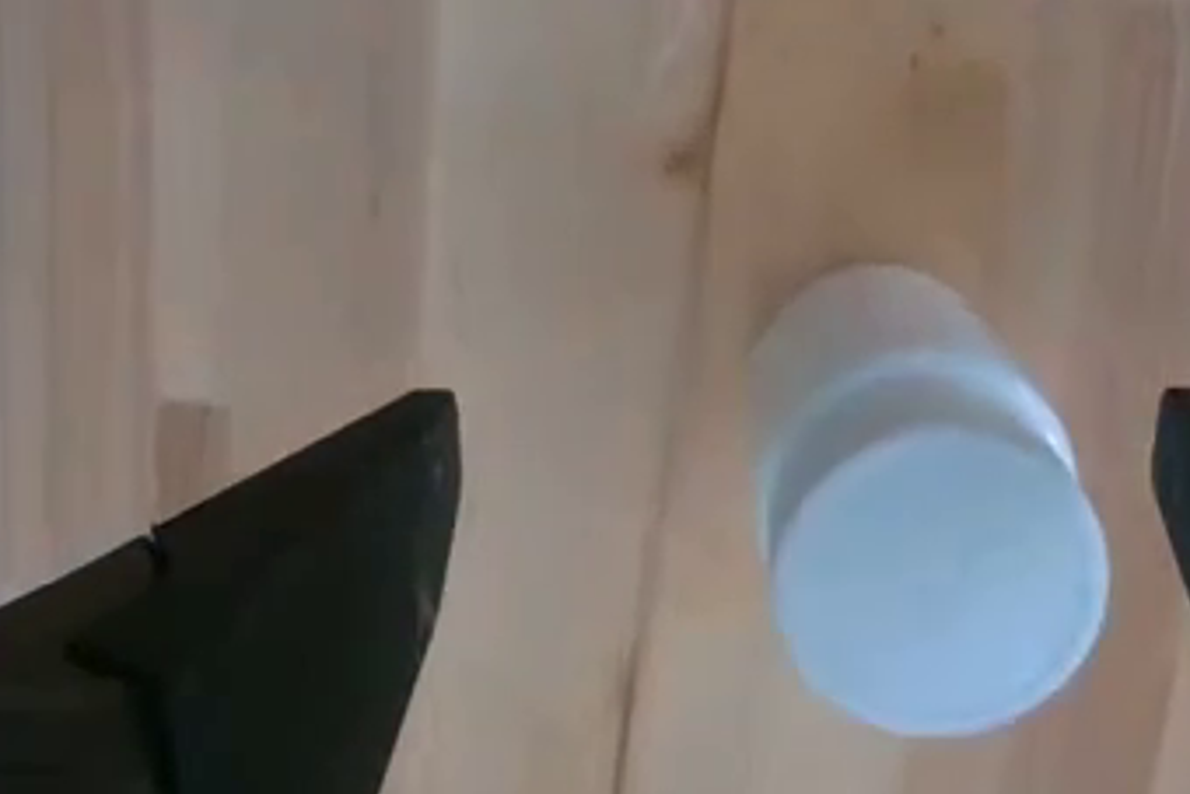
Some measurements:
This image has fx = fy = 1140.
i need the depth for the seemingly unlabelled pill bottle Approximately 0.117 meters
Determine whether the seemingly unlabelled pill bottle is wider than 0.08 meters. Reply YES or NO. NO
